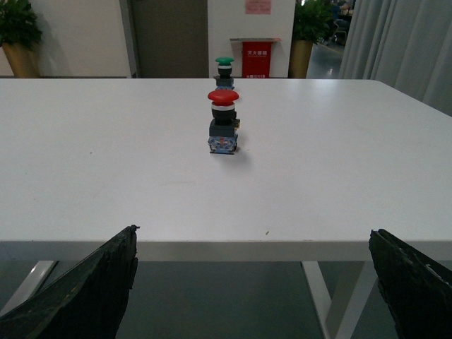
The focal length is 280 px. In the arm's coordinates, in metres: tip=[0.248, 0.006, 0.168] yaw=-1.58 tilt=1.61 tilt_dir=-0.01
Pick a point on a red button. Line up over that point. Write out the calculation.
Red button: at (224, 123)
Where the gripper would land: below the picture
Gap right in the picture ≈ -0.013 m
Gap up in the picture ≈ 0.254 m
Picture right, in the arm's axes = (cos(yaw), sin(yaw)) = (cos(-1.58), sin(-1.58)) = (-0.009, -1.000)
Picture up, in the arm's axes = (-sin(yaw), cos(yaw)) = (1.000, -0.009)
Move = gap right × picture right + gap up × picture up = -0.013 × (-0.009, -1.000) + 0.254 × (1.000, -0.009) = (0.254, 0.011) m
Target = tip + move = (0.248, 0.006) + (0.254, 0.011) = (0.502, 0.017) m
Distance to move = √(0.254² + 0.011²) = 0.254 m
Already lined up (within 0.02 m)? 0.254 ≥ 0.02, so no
